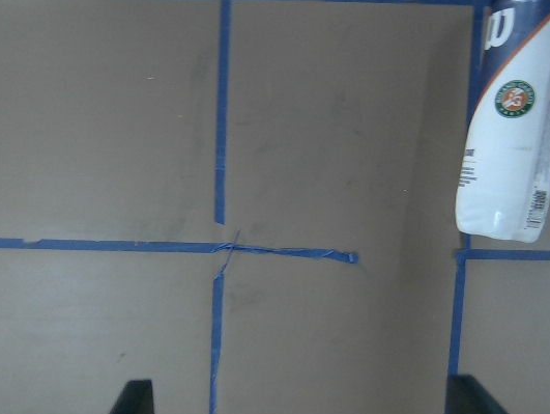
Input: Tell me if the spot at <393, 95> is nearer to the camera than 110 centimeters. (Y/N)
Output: Y
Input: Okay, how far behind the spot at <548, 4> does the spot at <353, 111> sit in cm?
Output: 7.0
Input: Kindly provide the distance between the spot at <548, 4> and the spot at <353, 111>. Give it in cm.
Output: 17.3
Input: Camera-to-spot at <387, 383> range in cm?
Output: 48.1
